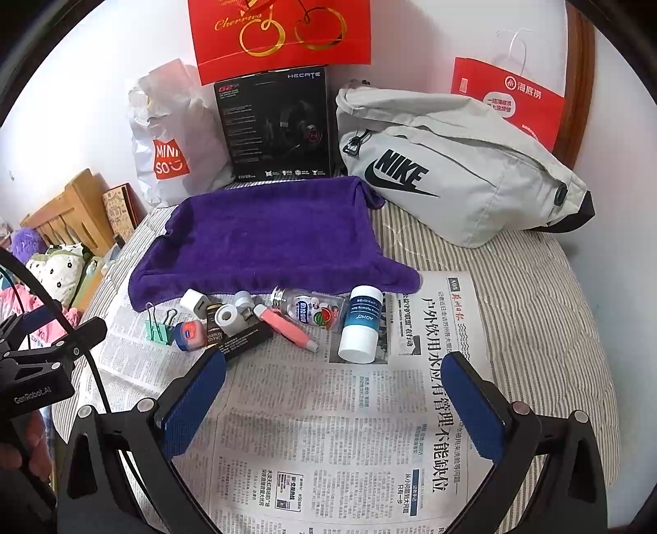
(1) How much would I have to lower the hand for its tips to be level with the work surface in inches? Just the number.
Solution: 4.7
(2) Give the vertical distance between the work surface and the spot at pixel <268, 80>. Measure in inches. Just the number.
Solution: 8.5
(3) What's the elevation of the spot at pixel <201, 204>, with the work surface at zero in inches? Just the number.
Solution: 1.0
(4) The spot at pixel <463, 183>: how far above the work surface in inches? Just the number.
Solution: 4.0
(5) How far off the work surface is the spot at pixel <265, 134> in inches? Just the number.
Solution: 4.2
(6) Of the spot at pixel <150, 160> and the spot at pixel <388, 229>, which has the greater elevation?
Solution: spot at pixel <150, 160>
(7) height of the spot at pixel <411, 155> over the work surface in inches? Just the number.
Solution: 4.1
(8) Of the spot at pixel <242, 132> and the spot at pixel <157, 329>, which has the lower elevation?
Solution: spot at pixel <157, 329>
